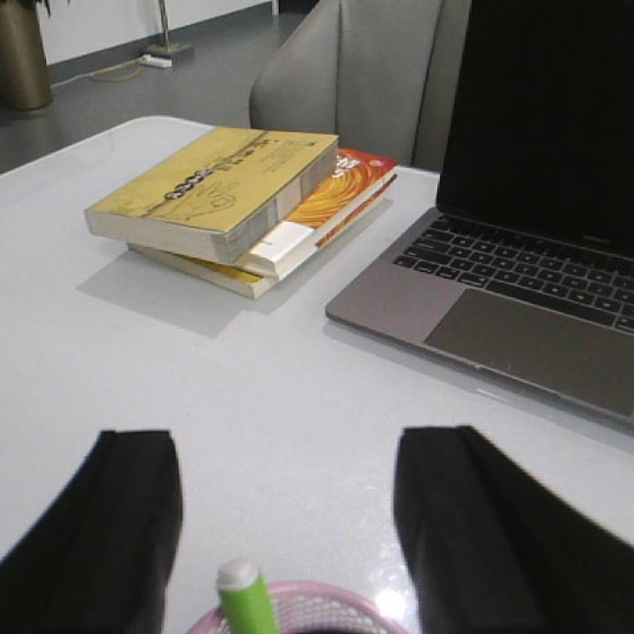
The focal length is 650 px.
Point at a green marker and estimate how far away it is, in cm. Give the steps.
Location: (245, 600)
Edges: (220, 607), (267, 593)
Size in the image = √((267 - 220)² + (607 - 593)²) = 49 px
Physical size ≈ 1.5 cm
Depth = focal length × physical size / size in the image = 650 × 1.5 / 49 = 19.9 cm
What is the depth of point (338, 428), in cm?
42.7
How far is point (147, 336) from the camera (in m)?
0.515
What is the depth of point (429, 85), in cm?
102.7
